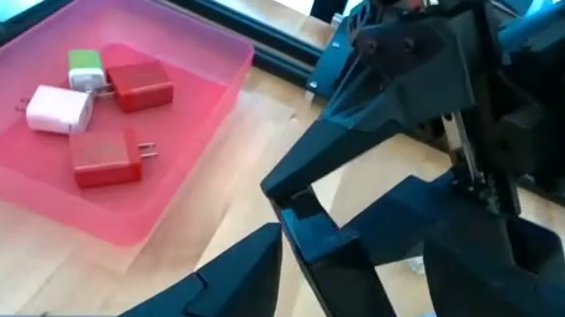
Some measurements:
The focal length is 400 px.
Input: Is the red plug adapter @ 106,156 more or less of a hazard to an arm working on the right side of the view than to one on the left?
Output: Less
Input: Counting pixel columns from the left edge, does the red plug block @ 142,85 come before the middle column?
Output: Yes
